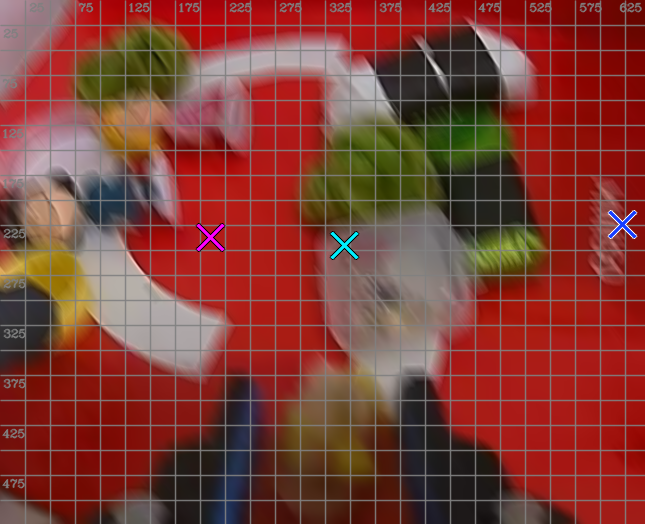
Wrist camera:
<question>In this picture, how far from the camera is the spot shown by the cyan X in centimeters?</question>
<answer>15.2 cm</answer>
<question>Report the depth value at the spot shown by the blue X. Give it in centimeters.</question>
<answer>16.0 cm</answer>
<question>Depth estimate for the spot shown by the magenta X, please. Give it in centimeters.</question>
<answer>17.4 cm</answer>
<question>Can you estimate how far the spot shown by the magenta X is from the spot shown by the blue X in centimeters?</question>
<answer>11.8 cm</answer>
